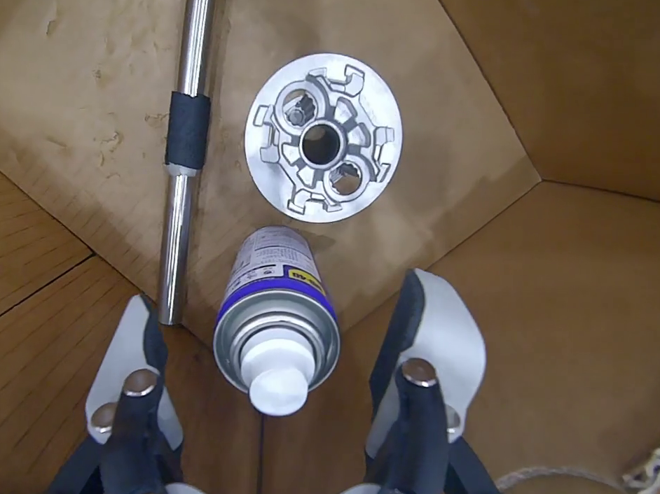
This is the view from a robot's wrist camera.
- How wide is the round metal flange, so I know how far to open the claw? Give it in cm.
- 9.2 cm
